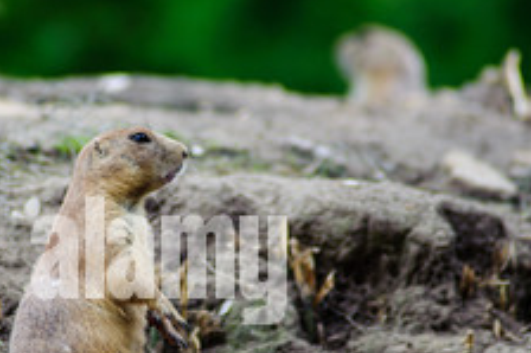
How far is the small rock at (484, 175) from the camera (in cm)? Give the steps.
Endpoints: (442, 157), (516, 197)
True size ~ 42.7 cm
Size in pixels = sqrt((516 - 442)**2 + (197 - 157)**2) = 84 px
Focal length ~ 1100 px
Distance from the camera = focal length * true size / size in pixels = 1100 * 42.7 / 84 = 559.2 cm
